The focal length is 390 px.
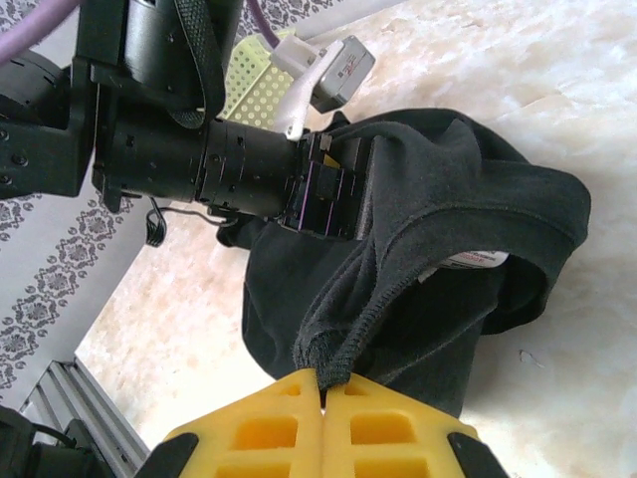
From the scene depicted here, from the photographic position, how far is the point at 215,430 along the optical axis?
64 millimetres

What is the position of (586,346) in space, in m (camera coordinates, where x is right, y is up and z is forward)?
(0.160, -0.061, 0.231)

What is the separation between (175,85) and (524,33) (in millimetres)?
385

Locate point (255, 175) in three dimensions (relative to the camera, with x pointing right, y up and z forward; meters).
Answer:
(-0.037, 0.040, 0.230)

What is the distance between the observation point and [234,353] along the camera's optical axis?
41.4 centimetres

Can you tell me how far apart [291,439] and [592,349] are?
231 millimetres

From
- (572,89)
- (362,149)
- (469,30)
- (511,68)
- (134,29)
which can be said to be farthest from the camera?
(469,30)

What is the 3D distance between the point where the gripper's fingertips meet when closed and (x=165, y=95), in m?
0.159

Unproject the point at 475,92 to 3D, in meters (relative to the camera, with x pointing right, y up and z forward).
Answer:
(0.162, 0.156, 0.402)

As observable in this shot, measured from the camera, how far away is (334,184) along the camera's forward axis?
22.9 centimetres

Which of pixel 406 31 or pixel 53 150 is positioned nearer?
pixel 53 150

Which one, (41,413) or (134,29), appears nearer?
(134,29)

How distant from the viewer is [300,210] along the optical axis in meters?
0.229

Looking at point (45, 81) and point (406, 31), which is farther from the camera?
point (406, 31)

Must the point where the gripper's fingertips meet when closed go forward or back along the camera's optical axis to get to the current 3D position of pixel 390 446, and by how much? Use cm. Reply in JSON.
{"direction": "back", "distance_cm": 3.3}

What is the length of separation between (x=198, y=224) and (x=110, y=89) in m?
0.453

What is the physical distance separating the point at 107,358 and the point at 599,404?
1.960 ft

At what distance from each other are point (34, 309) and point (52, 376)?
12.0cm

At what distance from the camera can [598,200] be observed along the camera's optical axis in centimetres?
27.1

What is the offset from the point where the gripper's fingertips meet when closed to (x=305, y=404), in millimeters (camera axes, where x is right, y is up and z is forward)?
(-3, 5, -20)

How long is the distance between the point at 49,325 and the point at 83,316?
5.4 cm

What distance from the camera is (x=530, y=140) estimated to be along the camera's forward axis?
33.0cm

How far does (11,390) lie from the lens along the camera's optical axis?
656 millimetres

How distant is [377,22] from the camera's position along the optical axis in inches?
24.39

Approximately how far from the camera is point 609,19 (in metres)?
0.347

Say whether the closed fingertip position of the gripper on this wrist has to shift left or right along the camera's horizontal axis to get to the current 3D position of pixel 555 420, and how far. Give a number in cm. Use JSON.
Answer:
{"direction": "right", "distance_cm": 13.5}

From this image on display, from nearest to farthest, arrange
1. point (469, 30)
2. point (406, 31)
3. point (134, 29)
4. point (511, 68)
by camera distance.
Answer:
point (134, 29), point (511, 68), point (469, 30), point (406, 31)
